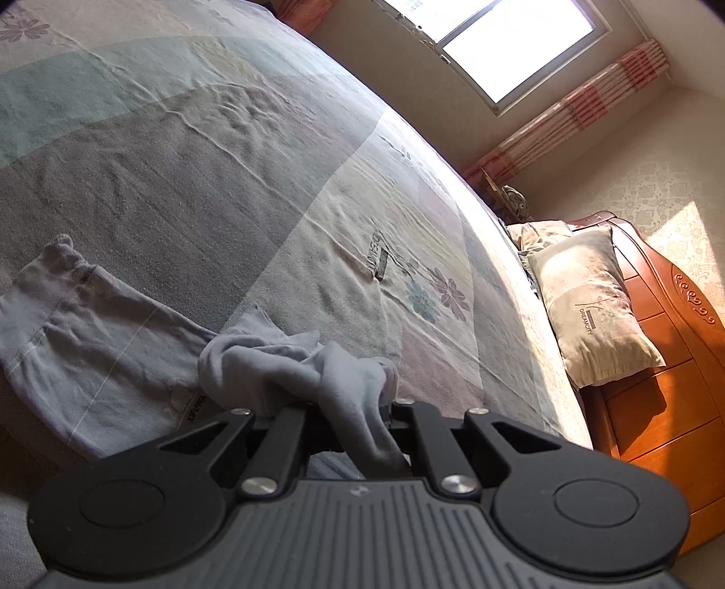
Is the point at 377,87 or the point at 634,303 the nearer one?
the point at 634,303

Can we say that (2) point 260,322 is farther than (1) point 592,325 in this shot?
No

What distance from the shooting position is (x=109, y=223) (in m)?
0.196

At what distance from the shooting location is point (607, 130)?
194.9cm

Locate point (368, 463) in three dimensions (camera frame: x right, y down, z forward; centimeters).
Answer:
(0.2, 5.3, 9.7)

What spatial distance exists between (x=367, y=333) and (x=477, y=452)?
0.867 feet

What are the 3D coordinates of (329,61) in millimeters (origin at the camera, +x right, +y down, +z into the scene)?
(-137, -1002, 1207)

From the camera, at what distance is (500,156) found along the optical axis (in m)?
2.226

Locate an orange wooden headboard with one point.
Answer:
(663, 395)

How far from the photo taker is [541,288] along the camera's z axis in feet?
4.024

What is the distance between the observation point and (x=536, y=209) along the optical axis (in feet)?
7.452

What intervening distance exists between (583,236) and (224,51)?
136.3 cm

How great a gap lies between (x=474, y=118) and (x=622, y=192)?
3.962 feet

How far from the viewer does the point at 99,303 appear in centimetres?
16.4

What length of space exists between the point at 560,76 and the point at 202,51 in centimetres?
259.9

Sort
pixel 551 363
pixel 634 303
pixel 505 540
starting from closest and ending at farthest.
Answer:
pixel 505 540 → pixel 551 363 → pixel 634 303

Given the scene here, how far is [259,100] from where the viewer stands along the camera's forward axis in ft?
1.551

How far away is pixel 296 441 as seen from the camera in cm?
7.9
